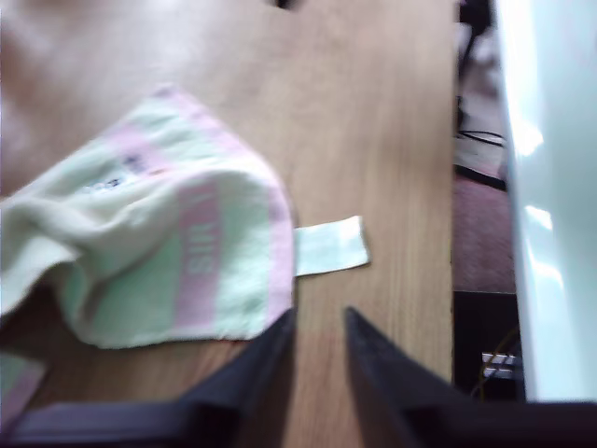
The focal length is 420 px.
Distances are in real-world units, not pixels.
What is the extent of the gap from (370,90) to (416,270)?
0.435ft

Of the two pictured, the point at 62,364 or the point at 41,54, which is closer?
the point at 62,364

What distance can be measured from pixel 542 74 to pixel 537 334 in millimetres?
166

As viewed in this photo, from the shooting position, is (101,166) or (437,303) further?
(101,166)

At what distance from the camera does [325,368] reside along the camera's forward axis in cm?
19.9

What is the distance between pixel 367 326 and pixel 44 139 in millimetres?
301

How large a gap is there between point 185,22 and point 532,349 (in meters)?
0.35

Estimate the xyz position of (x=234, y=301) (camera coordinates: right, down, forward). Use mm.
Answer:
(-37, 38, 221)

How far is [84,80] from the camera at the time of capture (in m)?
0.34

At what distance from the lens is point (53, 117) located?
0.32 m

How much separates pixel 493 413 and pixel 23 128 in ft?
1.22

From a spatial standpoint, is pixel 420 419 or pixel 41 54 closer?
pixel 420 419

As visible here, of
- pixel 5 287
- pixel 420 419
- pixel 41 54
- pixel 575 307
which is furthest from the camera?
pixel 41 54

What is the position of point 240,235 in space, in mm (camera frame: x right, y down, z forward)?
(-37, 4, 241)

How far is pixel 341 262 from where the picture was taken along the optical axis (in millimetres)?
224

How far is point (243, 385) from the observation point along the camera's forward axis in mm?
86

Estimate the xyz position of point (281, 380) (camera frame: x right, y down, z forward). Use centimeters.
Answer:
(-0.6, 3.8, 10.5)

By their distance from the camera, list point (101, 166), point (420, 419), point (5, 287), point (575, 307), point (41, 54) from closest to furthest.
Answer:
point (420, 419) → point (575, 307) → point (5, 287) → point (101, 166) → point (41, 54)

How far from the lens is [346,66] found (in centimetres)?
29.8

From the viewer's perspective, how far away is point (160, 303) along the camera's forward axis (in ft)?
0.75

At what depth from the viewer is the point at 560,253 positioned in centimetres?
20.7

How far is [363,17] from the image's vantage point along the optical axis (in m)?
0.32

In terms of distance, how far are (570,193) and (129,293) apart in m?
0.24
